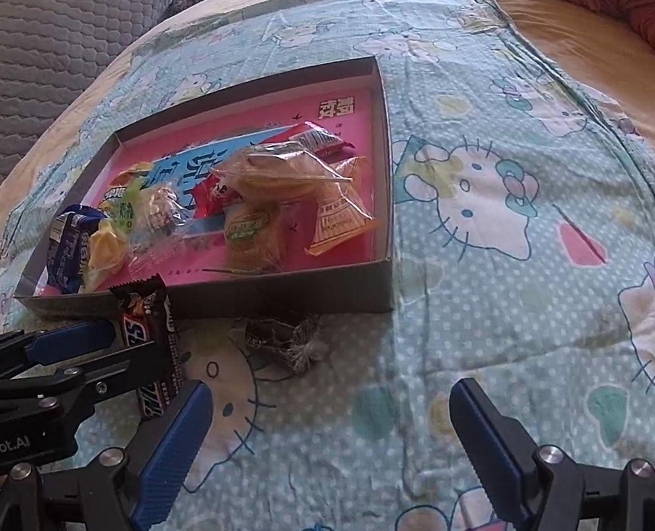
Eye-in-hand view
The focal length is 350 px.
Operator: How far off is the tray at (281, 298) from whoever took this picture in inches?
Robot: 6.4
Operator: What's the depth of the spot at (42, 353) in this frame in inches?
Robot: 5.7
Operator: What depth would a depth sensor at the camera report for the spot at (269, 291) in inches?
Robot: 6.3
Operator: Determine the distance from the spot at (396, 413) to the tray at (281, 298). Answer in inches.
Robot: 2.9
Operator: I'm trying to figure out if the spot at (396, 413) or the spot at (576, 136) is closer to the camera. Which?
Robot: spot at (396, 413)
Operator: Give me the range from the camera to the spot at (522, 161). Answer in inches.
Robot: 8.2
Operator: How far is the spot at (76, 310) from where the picture was taken in inches?
Robot: 7.9
